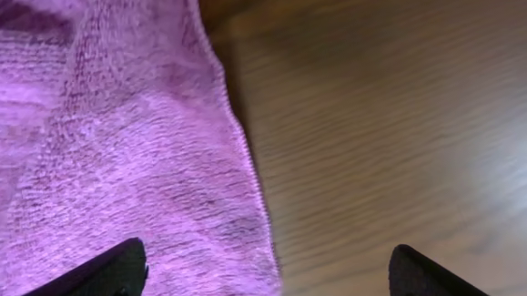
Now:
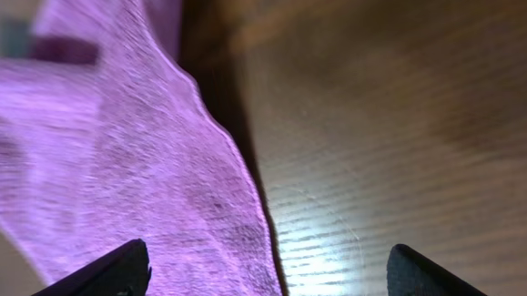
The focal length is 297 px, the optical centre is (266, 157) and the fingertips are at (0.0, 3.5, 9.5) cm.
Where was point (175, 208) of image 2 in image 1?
[150, 214]
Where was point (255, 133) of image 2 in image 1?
[252, 123]
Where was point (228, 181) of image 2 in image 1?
[223, 175]
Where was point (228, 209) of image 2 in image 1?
[223, 204]
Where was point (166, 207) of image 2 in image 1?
[135, 214]
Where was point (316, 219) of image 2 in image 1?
[311, 200]
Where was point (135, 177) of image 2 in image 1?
[99, 183]
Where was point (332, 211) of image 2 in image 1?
[326, 190]
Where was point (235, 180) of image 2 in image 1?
[232, 173]
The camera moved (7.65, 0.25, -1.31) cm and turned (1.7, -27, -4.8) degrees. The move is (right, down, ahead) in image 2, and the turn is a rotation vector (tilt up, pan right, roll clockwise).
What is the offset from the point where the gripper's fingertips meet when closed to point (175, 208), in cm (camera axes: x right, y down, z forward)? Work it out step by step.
Same point in image 1: (150, 214)
Lens distortion: small
With the camera's turn undone = (150, 214) rotated by (-1.7, 27, 4.8) degrees = (291, 216)
Shift in x = 291 - 175 = 116 px
Pixels from centre = 291 - 266 = 25 px
Depth = (focal length * move right - pixels from centre * move ahead) / shift = (297 * 7.65 - 25 * (-1.31)) / 116 = (2272.05 - (-32.75)) / 116 = 2304.8 / 116 = 19.9 cm
Right of the camera = (x - centre x) * depth / focal length = (175 - 266) * 19.9 / 297 = -6.1 cm
Down from the camera = (y - centre y) * depth / focal length = (208 - 157) * 19.9 / 297 = 3.4 cm
From the fingertips = (right, down, depth) - fingertips = (-6.1, 3.4, 19.9) - (0.0, 3.5, 9.5) = (-6.1, -0.1, 10.4) cm
Is that point where the fingertips would close? no
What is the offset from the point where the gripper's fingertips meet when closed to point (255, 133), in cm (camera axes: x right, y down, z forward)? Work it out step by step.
Same point in image 1: (252, 123)
Lens distortion: small
With the camera's turn undone = (252, 123) rotated by (-1.7, 27, 4.8) degrees = (403, 134)
Shift in x = 403 - 255 = 148 px
Pixels from centre = 403 - 266 = 137 px
Depth = (focal length * move right - pixels from centre * move ahead) / shift = (297 * 7.65 - 137 * (-1.31)) / 148 = (2272.05 - (-179.47)) / 148 = 2451.52 / 148 = 16.6 cm
Right of the camera = (x - centre x) * depth / focal length = (255 - 266) * 16.6 / 297 = -0.6 cm
Down from the camera = (y - centre y) * depth / focal length = (133 - 157) * 16.6 / 297 = -1.3 cm
From the fingertips = (right, down, depth) - fingertips = (-0.6, -1.3, 16.6) - (0.0, 3.5, 9.5) = (-0.6, -4.8, 7.1) cm
Is that point where the fingertips would close? no
